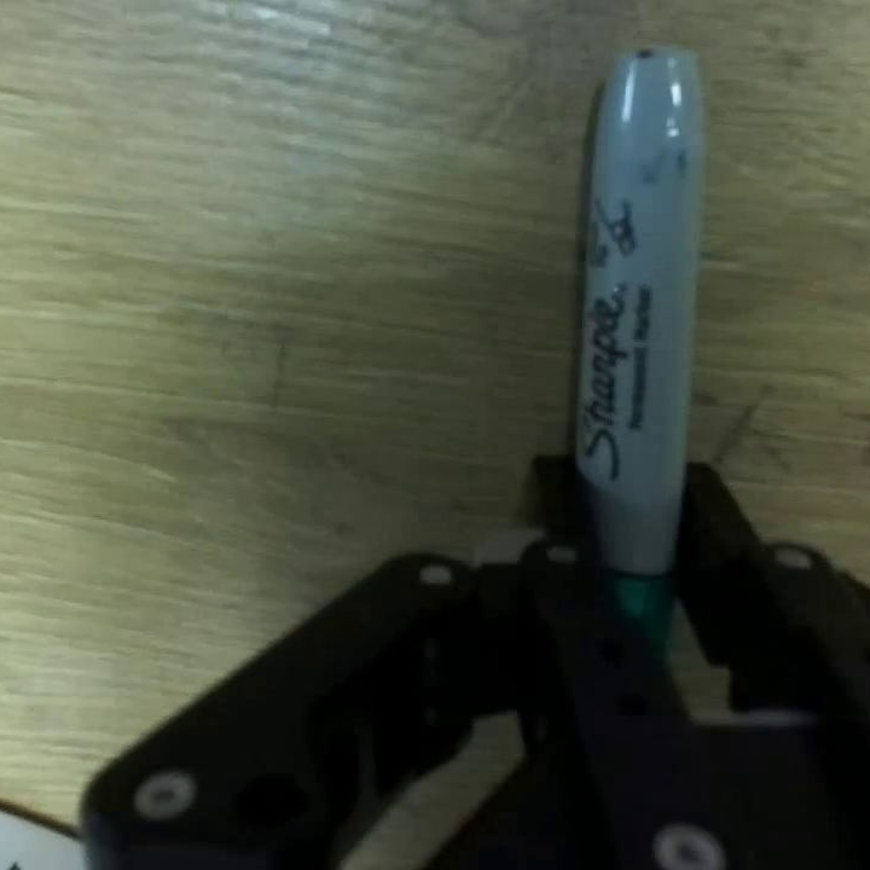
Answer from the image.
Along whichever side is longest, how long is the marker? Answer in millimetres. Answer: 86
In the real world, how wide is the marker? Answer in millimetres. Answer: 18
